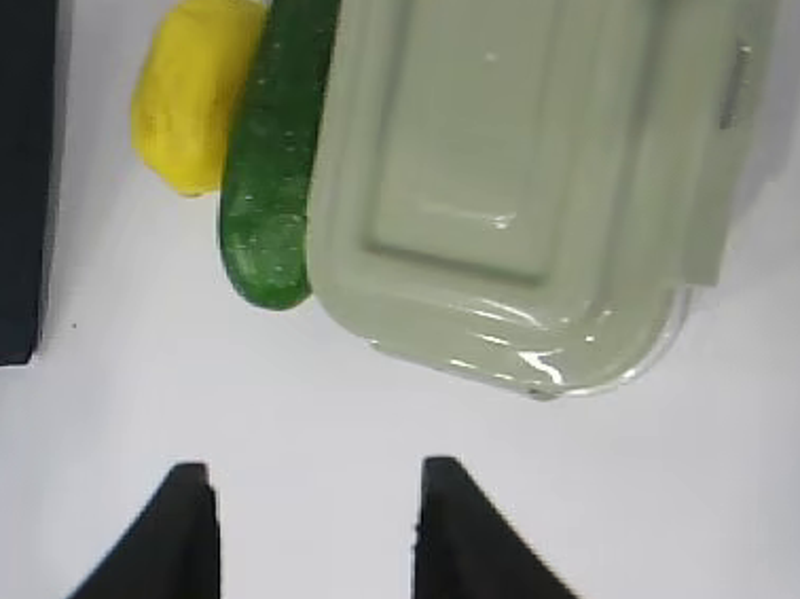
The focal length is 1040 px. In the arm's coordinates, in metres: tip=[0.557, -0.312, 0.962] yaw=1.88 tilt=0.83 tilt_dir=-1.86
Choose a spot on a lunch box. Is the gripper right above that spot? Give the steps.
Lunch box: at (536, 98)
Spot straight below the gripper: (779, 413)
Offset right in the image ≈ -0.032 m
Offset up in the image ≈ 0.072 m
Image right, in the arm's axes = (cos(yaw), sin(yaw)) = (cos(1.88), sin(1.88)) = (-0.304, 0.953)
Image up, in the arm's axes = (-sin(yaw), cos(yaw)) = (-0.953, -0.304)
Move = offset right × image right + offset up × image up = -0.032 × (-0.304, 0.953) + 0.072 × (-0.953, -0.304) = (-0.059, -0.052) m
New position = tip + move = (0.557, -0.312) + (-0.059, -0.052) = (0.498, -0.364) m
Distance to move = √((-0.059)² + (-0.052)²) = 0.079 m
Lined up (within 0.02 m)? 0.079 ≥ 0.02, so no
